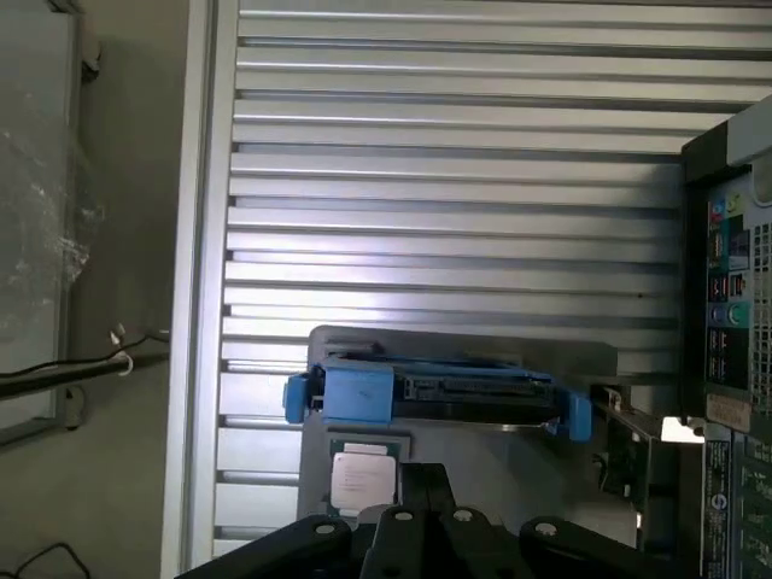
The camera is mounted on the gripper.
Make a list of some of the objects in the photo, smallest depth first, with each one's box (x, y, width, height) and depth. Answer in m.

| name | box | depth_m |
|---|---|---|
| blue hard drive caddy | [283, 353, 309, 88] | 0.177 |
| clear plastic wrap | [0, 86, 104, 255] | 1.053 |

